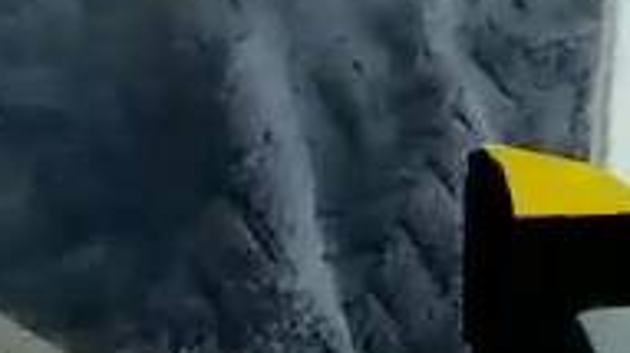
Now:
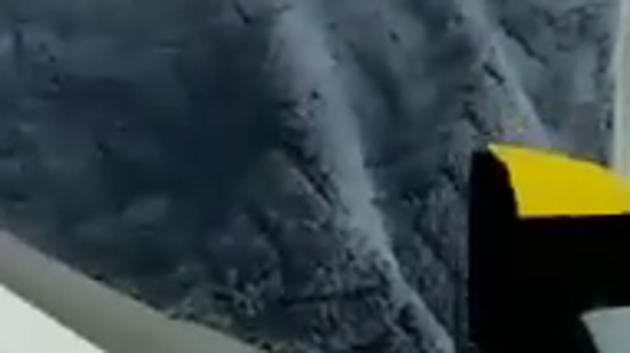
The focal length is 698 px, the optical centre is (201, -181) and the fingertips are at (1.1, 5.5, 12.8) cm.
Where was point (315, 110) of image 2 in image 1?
[266, 155]
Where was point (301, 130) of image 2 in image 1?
[250, 180]
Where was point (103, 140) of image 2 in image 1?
[46, 173]
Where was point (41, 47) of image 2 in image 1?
out of view
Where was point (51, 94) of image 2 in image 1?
out of view
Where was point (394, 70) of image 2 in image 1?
[356, 103]
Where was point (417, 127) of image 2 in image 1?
[377, 169]
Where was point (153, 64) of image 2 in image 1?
[99, 96]
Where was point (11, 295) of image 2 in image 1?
out of view
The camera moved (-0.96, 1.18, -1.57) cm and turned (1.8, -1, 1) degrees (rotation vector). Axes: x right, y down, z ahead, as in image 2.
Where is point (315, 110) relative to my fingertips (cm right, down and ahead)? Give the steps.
Match in image 1: (266, 155)
Lens distortion: too large to triangulate
Depth ≈ 17.7 cm
Right of the camera ≈ 3.1 cm
Down from the camera ≈ 8.0 cm
Offset = (right, down, depth) - fingertips = (3.1, 8.0, 17.7) - (1.1, 5.5, 12.8) = (2.0, 2.5, 4.9) cm
Between the fingers? no
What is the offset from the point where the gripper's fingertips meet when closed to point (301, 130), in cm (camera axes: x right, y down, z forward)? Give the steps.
Match in image 1: (250, 180)
Lens distortion: too large to triangulate
Depth ≈ 17.0 cm
Right of the camera ≈ 2.6 cm
Down from the camera ≈ 8.2 cm
Offset = (right, down, depth) - fingertips = (2.6, 8.2, 17.0) - (1.1, 5.5, 12.8) = (1.5, 2.7, 4.2) cm
Between the fingers? no
